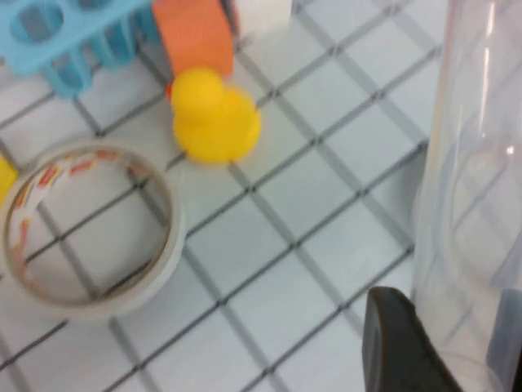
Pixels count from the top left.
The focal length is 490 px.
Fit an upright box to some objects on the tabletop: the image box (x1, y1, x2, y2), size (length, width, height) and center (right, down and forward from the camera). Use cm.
yellow object: [171, 68, 261, 164]; [4.5, 3.7, 4.2]; [-2.3, -4.0, 26.5] cm

